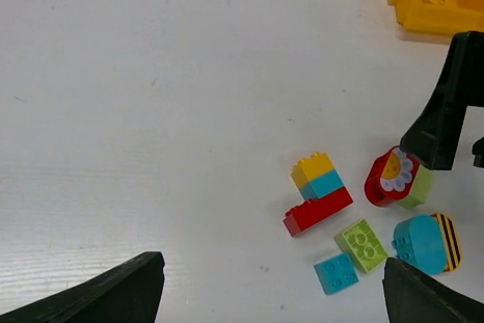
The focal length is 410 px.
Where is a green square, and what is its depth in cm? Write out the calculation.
Pixel: (357, 241)
Edge pixels: (349, 227), (375, 267)
Size in the image = √((375 − 349)² + (267 − 227)²) = 48 px
Actual size ≈ 4.7 cm
Depth = focal length × actual size / size in the image = 410 × 4.7 / 48 = 40.1 cm
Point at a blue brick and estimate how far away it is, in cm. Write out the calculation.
Pixel: (337, 273)
Edge pixels: (320, 280), (354, 266)
Size in the image = √((354 − 320)² + (280 − 266)²) = 37 px
Actual size ≈ 3.6 cm
Depth = focal length × actual size / size in the image = 410 × 3.6 / 37 = 39.9 cm
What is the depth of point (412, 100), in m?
0.487
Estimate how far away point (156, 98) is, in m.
0.394
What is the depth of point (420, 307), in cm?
10.9
